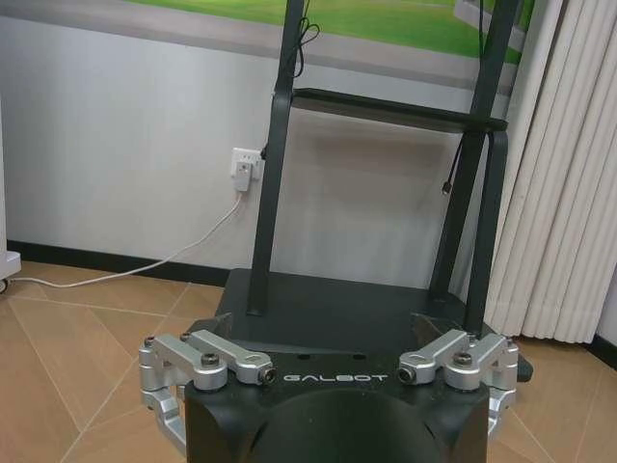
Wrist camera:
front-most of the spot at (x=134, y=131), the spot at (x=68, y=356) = the spot at (x=68, y=356)
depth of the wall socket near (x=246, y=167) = 109.0 centimeters
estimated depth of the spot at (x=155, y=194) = 113.6 centimeters
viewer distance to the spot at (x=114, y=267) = 117.2 centimeters
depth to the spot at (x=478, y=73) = 99.3 centimeters
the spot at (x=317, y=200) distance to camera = 114.9 centimeters
